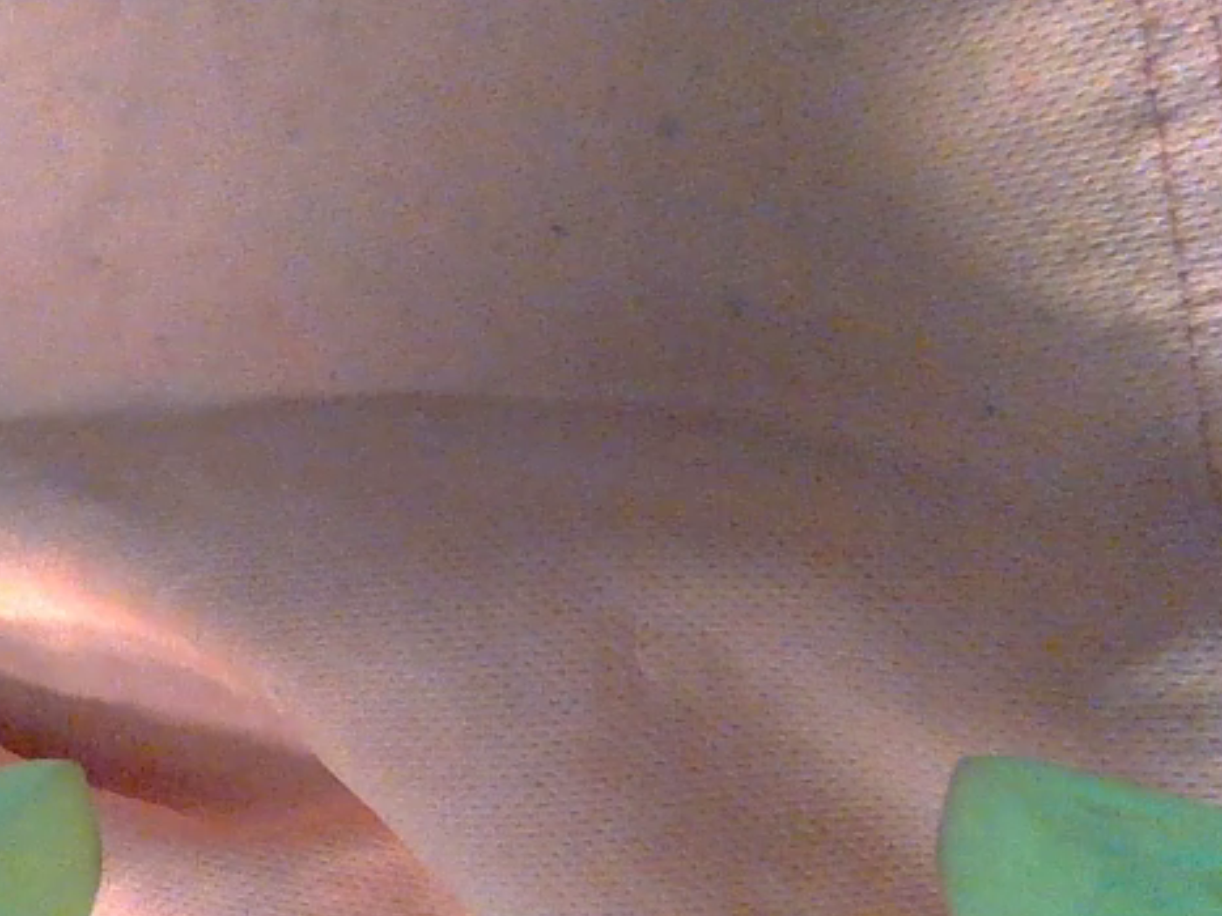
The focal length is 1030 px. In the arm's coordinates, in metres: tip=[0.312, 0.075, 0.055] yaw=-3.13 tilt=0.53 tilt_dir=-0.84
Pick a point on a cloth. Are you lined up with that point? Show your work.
Cloth: pixel (524, 344)
Spot straight below the gripper: (616, 695)
Error right in the picture ≈ -0.016 m
Error up in the picture ≈ 0.043 m
Picture right, in the arm's axes = (cos(yaw), sin(yaw)) = (cos(-3.13), sin(-3.13)) = (-1.000, -0.012)
Picture up, in the arm's axes = (-sin(yaw), cos(yaw)) = (0.012, -1.000)
Move = error right × picture right + error up × picture up = -0.016 × (-1.000, -0.012) + 0.043 × (0.012, -1.000) = (0.017, -0.043) m
New position = tip + move = (0.312, 0.075) + (0.017, -0.043) = (0.329, 0.032) m
Length of the move = √(0.017² + (-0.043)²) = 0.046 m
Lined up (within 0.02 m)? 0.046 ≥ 0.02, so no
